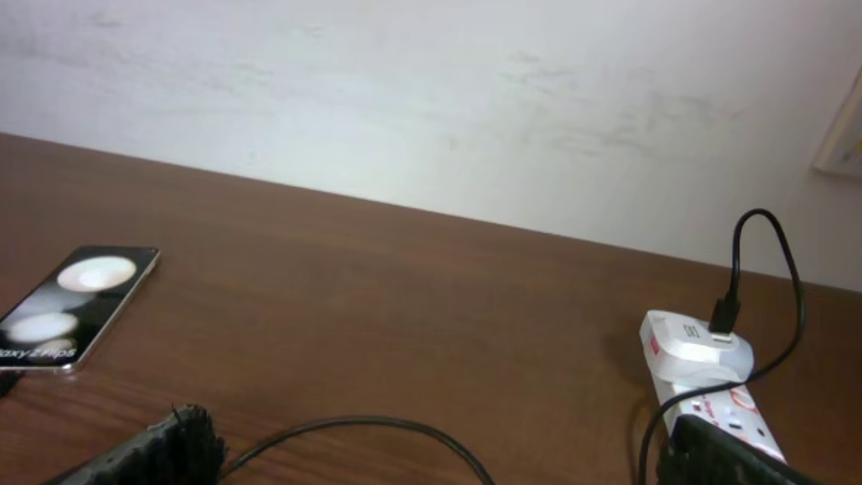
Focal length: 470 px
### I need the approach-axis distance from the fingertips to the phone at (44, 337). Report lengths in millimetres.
Around 208 mm forward.

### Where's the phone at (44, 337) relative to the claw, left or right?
Easy: left.

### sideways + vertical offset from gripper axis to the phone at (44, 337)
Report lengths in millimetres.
Move 289 mm left and 118 mm down.

